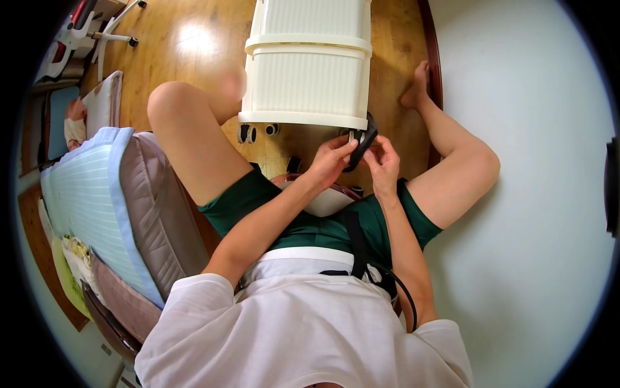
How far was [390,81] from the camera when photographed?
2.183 feet

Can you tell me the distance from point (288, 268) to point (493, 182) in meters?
0.46

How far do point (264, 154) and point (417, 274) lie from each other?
65.9 cm

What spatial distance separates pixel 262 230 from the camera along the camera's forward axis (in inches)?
13.69

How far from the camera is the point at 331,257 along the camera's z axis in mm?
331

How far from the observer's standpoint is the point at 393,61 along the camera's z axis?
634 mm

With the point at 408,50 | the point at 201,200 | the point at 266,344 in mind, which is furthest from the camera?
the point at 408,50

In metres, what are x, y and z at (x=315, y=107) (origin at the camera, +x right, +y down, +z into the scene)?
(-0.005, -0.160, 0.370)

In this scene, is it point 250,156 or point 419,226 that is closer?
point 419,226

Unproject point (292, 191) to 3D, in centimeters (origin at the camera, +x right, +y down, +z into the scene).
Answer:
(-4.9, 0.6, 37.9)

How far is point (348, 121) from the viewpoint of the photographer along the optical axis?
37.3 cm

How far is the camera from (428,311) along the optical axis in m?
0.28

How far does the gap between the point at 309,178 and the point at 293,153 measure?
38.1 cm

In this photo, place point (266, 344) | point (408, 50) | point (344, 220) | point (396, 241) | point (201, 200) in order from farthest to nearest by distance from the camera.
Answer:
point (408, 50)
point (344, 220)
point (396, 241)
point (201, 200)
point (266, 344)

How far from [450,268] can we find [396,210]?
45.9 cm

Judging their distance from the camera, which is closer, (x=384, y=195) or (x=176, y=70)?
(x=384, y=195)

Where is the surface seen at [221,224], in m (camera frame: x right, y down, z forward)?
(-0.194, 0.073, 0.362)

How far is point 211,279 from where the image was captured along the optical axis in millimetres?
239

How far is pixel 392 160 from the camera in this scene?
380 millimetres

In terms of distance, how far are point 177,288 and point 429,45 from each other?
1049 millimetres

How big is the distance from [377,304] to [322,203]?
30.4 centimetres

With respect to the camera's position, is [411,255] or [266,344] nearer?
[266,344]

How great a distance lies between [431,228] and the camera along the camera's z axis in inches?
14.77
